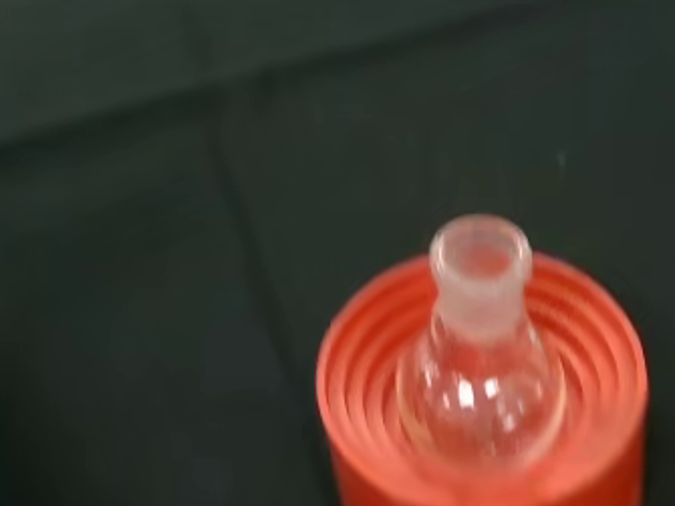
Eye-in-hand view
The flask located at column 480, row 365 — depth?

I'd estimate 33.9 centimetres.

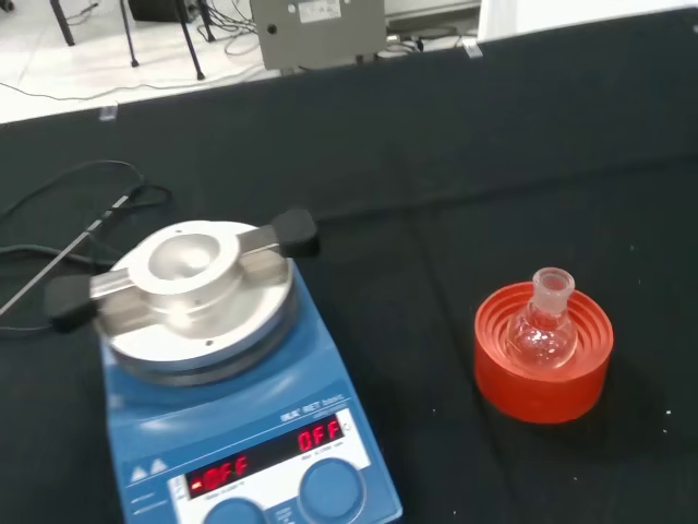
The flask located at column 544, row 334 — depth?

I'd estimate 46.4 centimetres.

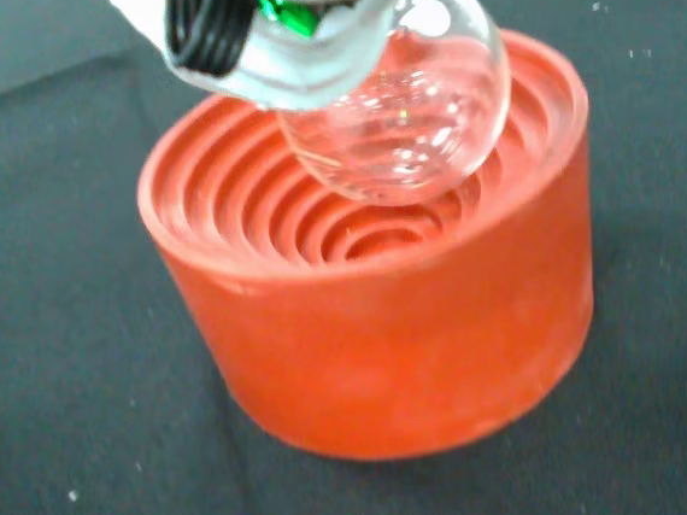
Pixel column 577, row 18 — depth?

I'd estimate 28.6 centimetres.

